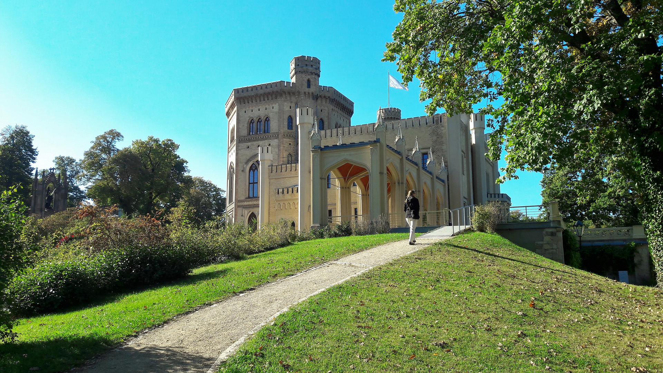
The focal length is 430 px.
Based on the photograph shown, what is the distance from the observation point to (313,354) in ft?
19.8

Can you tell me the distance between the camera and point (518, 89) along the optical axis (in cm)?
940

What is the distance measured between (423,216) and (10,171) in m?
41.7

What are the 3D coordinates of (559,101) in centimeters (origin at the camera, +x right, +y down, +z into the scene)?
(481, -180, 902)

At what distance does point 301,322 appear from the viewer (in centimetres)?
707

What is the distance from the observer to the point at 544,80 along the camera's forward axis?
895 centimetres

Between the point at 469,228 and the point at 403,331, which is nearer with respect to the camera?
the point at 403,331

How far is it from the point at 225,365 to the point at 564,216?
3697 cm

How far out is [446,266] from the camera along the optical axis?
1128cm

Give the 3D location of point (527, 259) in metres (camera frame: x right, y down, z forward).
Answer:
(6.32, 2.34, 13.74)

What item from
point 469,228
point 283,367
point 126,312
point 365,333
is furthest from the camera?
point 469,228

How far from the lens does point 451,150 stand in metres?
35.1

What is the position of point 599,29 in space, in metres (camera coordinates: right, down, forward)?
(6.74, -3.95, 10.73)

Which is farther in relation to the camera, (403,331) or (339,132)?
(339,132)

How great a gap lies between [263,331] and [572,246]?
19.7 meters

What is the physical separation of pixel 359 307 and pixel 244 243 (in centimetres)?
1012

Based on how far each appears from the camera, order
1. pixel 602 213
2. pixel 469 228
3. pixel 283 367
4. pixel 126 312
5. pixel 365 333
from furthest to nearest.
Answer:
pixel 602 213, pixel 469 228, pixel 126 312, pixel 365 333, pixel 283 367

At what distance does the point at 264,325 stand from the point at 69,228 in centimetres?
1874

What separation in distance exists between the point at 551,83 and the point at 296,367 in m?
7.45

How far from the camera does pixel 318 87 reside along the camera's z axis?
169 feet

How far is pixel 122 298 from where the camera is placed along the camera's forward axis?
9.96 m

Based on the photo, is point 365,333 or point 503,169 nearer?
point 365,333

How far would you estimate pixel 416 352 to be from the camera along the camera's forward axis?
20.2 ft
